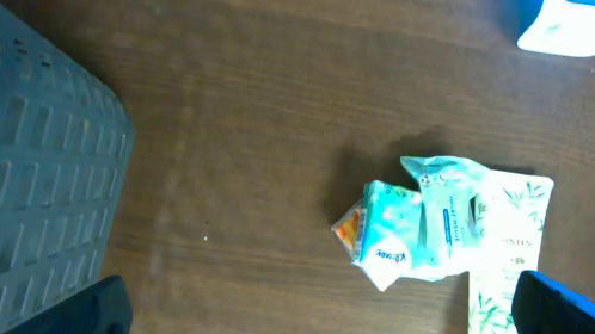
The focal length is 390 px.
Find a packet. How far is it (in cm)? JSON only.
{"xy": [449, 175], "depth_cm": 35.5}
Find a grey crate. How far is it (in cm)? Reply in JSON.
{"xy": [38, 128], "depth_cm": 22.9}
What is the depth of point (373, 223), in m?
0.336
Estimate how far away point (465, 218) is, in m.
0.349
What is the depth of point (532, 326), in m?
0.086
